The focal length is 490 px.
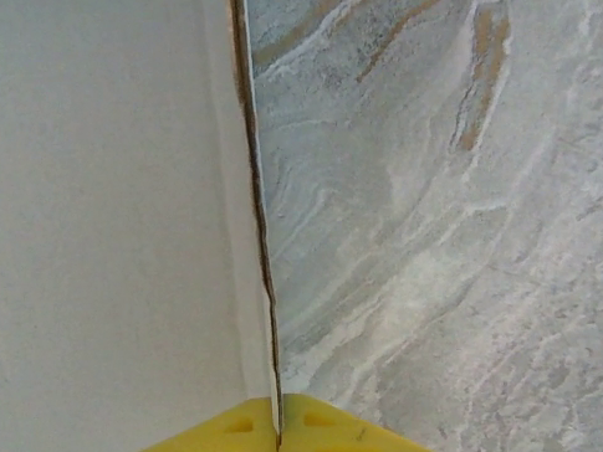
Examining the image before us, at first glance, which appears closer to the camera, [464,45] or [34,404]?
[464,45]

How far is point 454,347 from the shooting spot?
0.331ft

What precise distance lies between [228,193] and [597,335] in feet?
0.26

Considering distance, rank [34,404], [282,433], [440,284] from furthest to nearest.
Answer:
[34,404]
[440,284]
[282,433]

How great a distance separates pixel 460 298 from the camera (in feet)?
0.32

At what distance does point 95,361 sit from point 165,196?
49 millimetres

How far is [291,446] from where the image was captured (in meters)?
0.07

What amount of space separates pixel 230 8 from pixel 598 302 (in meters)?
0.09

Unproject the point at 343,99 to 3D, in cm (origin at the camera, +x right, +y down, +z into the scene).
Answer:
(0.7, -2.2, 8.8)

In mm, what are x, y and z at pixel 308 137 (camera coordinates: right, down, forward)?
(1, -16, 91)

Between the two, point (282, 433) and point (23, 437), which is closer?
point (282, 433)

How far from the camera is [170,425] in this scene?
0.389ft

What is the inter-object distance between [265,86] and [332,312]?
1.86 inches

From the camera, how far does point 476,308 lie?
0.10 meters

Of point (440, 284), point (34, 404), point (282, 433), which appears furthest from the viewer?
point (34, 404)

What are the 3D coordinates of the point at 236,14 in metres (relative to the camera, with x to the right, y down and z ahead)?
(-0.011, -0.037, 0.085)

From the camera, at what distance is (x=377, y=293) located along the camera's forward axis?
99 mm

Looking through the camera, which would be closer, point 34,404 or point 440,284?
point 440,284

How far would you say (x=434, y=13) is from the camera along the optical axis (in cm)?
8.2

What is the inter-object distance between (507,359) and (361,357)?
0.03 meters

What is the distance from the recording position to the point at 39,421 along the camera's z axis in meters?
0.12

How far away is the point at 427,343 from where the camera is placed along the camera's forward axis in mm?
101

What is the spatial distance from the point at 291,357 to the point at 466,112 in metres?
0.06
